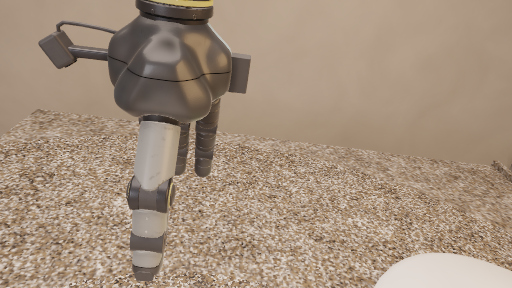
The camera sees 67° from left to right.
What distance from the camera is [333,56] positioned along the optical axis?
2069 millimetres

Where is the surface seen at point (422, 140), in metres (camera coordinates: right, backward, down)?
(1.002, -2.311, -0.021)

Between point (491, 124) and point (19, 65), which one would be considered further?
point (491, 124)

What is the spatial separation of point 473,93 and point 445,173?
3.763 feet

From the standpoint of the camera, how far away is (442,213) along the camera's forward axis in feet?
3.475

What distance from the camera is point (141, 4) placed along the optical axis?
0.923 feet

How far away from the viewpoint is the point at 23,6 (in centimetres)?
192.2

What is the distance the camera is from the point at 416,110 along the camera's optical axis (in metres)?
2.221

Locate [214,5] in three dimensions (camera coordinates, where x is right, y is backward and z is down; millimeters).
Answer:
(-209, -1939, -699)

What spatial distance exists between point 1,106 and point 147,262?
2.306 meters

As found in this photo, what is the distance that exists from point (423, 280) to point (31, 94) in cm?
215.4

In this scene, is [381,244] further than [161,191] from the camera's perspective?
Yes

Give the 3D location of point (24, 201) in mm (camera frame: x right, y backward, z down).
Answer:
(-510, -846, 127)

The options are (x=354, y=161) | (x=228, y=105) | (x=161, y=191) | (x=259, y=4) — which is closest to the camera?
(x=161, y=191)

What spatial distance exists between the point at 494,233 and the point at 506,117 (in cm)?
155.2

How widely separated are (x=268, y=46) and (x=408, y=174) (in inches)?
43.12

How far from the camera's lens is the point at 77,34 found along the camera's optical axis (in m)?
1.989

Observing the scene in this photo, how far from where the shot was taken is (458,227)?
101.0cm

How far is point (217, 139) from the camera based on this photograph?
4.120ft

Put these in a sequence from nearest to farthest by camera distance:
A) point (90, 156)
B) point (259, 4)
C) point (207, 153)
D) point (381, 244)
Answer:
point (207, 153)
point (381, 244)
point (90, 156)
point (259, 4)

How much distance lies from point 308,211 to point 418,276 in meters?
0.290

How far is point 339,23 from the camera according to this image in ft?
6.533

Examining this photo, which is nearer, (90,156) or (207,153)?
(207,153)
